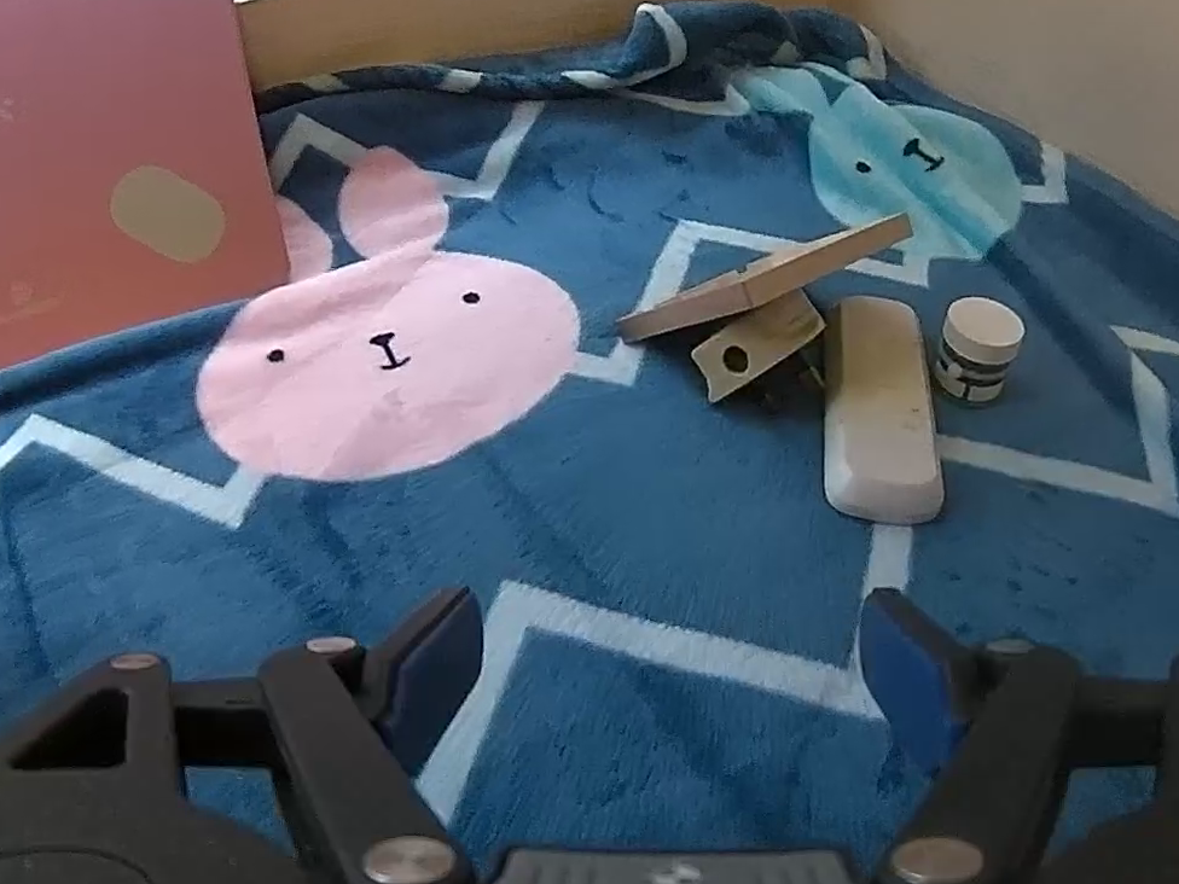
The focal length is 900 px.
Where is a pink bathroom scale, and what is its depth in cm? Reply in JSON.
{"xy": [24, 118], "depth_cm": 33.3}
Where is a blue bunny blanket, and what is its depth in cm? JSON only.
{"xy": [205, 488], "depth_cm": 28.1}
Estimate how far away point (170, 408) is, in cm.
30.7
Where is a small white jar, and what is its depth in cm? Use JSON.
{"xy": [977, 347], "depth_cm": 32.3}
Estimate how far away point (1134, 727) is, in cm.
8.4
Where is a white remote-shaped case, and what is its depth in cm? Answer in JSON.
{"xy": [883, 466], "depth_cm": 29.5}
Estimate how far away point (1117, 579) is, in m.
0.274
